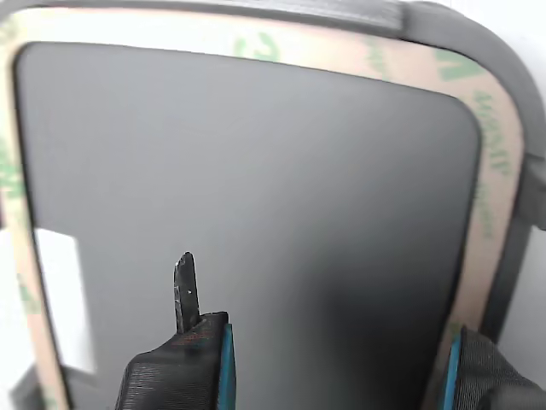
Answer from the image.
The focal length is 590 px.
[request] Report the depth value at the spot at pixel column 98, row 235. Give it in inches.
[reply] The spot at pixel column 98, row 235 sits about 7.2 inches away.
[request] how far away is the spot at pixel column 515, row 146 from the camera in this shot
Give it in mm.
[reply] Roughly 138 millimeters from the viewpoint.
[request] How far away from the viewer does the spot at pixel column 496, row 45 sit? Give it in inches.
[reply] Approximately 5.1 inches.
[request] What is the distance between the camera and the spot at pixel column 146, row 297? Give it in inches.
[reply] Somewhere near 7.5 inches.
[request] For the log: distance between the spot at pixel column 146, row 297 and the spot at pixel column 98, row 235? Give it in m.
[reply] Best guess: 0.027 meters.
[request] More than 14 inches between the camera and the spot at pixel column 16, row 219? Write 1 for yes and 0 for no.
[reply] 0
